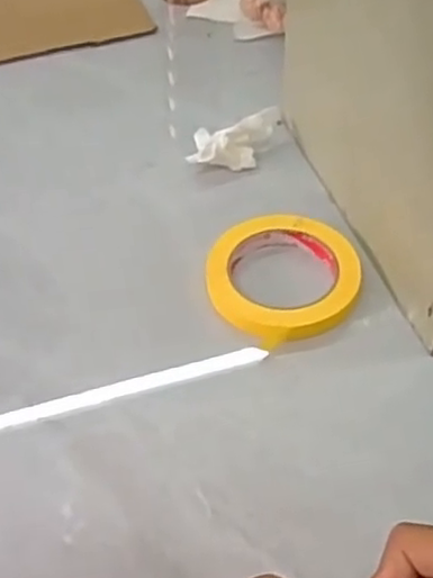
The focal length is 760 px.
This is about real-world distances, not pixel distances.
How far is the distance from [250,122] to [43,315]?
0.24m

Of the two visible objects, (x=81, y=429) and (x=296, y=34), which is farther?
(x=296, y=34)

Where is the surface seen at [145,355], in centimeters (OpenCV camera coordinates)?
(-4.8, 4.6, 51.6)

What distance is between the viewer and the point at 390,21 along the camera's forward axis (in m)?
0.47

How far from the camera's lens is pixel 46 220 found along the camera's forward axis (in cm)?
60.7

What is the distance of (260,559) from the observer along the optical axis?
0.42 metres

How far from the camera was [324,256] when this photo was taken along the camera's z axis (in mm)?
566

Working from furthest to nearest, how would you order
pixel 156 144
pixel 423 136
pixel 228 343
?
pixel 156 144
pixel 228 343
pixel 423 136

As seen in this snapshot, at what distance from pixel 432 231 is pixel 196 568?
0.808ft

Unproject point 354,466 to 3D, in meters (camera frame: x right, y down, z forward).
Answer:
(0.085, 0.109, 0.457)

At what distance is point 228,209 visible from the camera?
0.60 m

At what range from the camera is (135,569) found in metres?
0.41

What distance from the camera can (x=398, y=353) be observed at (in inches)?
19.95

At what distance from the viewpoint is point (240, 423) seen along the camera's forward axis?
0.48 meters

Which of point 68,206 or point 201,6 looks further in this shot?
point 201,6

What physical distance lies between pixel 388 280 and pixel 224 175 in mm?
172

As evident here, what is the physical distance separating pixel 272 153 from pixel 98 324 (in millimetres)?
224

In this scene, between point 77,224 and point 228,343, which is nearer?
point 228,343

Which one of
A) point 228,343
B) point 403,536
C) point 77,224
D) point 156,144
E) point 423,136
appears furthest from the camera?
point 156,144

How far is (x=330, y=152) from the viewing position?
606 millimetres

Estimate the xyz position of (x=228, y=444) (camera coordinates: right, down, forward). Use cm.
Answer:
(0.8, 9.8, 46.9)

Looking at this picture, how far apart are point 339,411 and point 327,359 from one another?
0.04m

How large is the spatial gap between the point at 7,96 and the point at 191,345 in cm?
36.3
